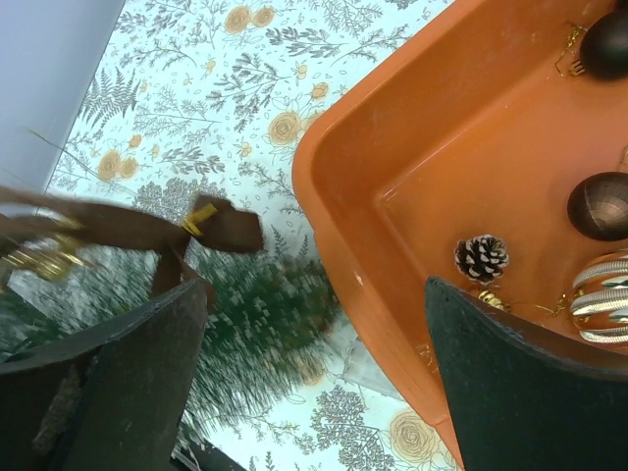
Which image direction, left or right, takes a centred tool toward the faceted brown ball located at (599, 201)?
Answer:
right
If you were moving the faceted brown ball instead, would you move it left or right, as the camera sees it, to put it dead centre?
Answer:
left
